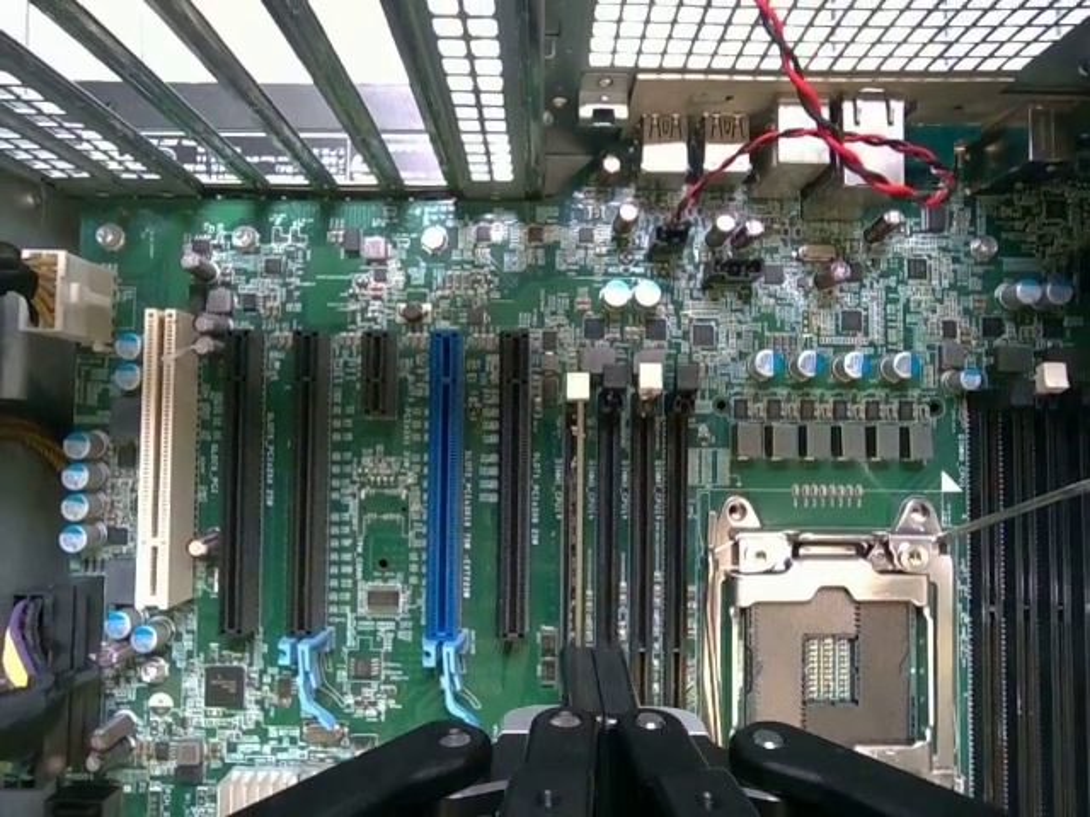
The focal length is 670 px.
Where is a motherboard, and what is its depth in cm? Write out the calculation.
Pixel: (418, 446)
Edges: (67, 512), (970, 482)
Apparent size = sqrt((970 - 67)^2 + (512 - 482)^2) = 903 px
True size: about 27.2 cm
Distance from the camera = focal length * true size / apparent size = 670 * 27.2 / 903 = 20.2 cm
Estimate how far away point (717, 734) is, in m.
0.199
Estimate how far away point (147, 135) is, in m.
0.171
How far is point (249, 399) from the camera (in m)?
0.202
